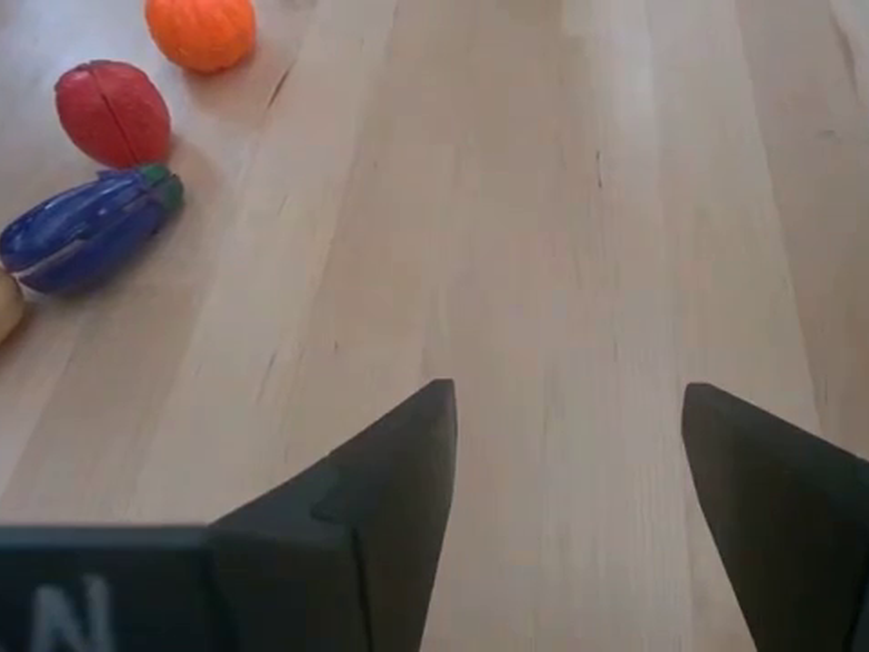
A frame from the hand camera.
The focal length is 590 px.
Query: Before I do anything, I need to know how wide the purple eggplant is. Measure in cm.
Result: It measures about 3.6 cm.
